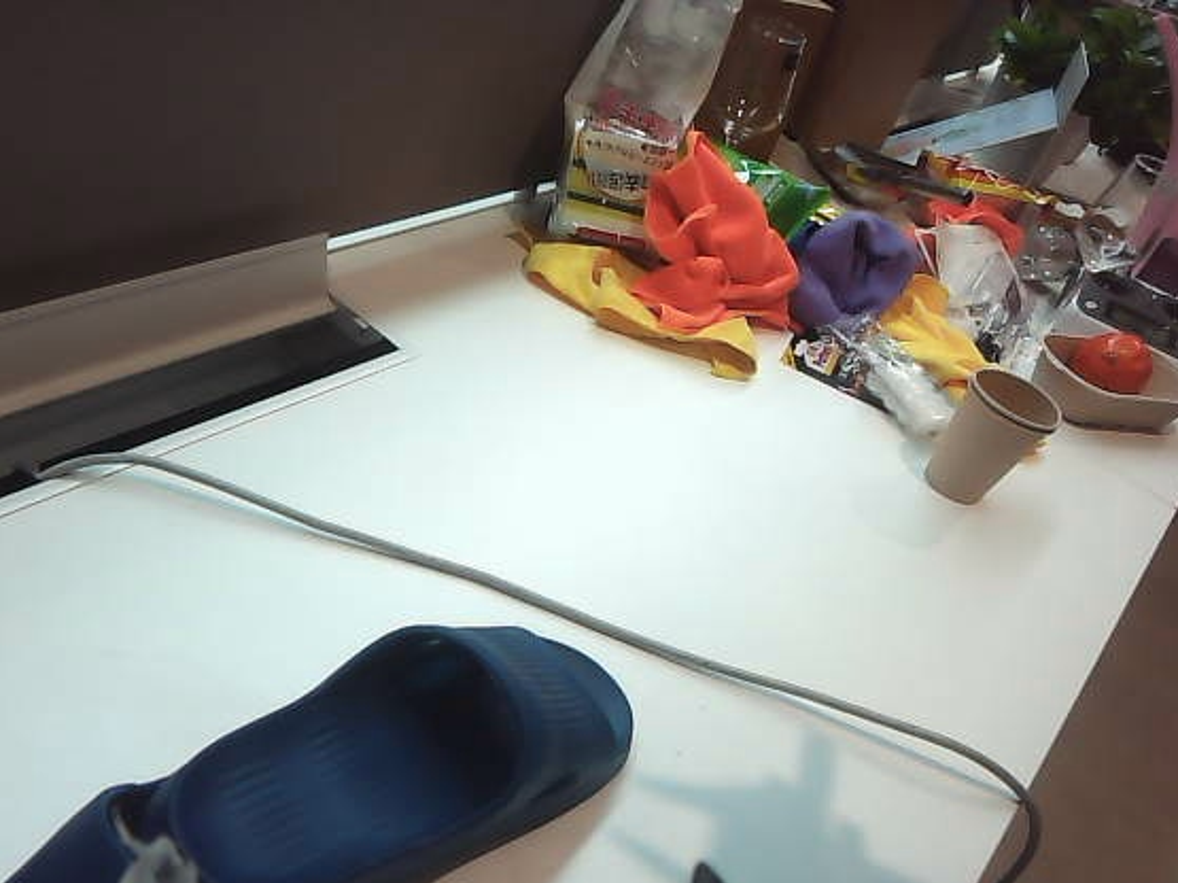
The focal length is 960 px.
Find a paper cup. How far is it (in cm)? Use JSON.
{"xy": [985, 436], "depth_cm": 79.8}
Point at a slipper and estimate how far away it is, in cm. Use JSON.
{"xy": [380, 765], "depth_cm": 46.8}
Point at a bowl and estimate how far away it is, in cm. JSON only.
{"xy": [1119, 408], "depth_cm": 98.1}
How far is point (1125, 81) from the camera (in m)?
1.296
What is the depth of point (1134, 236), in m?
1.154
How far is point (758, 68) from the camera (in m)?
0.980
